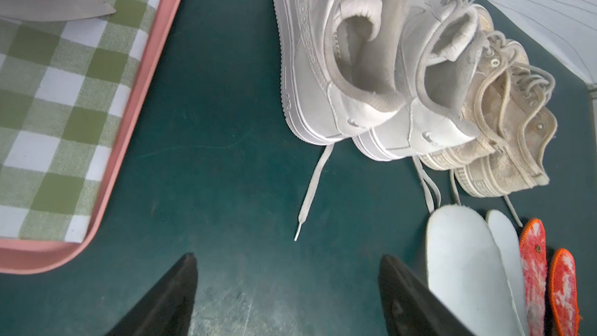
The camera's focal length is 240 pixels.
sideways move to the white shoe at column 412, row 134 - Right: 4.3 inches.
the white shoe at column 412, row 134 forward offset from the fingertips along the gripper's pointing direction - 5.3 inches.
approach-axis distance from fingertips to the pink tray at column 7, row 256 - 1.8 inches.
end effector tip to the green checked cloth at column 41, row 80 distance - 8.6 inches.
